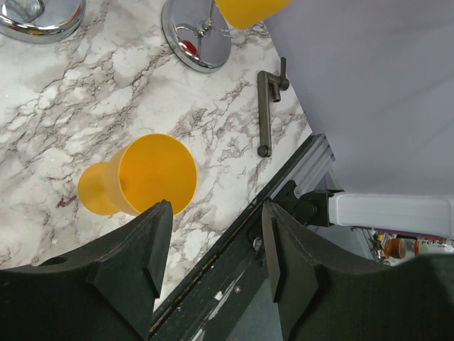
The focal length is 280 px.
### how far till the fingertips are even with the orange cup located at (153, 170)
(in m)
About 0.133 metres.

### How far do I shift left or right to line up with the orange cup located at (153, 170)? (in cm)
8.3 centimetres left.

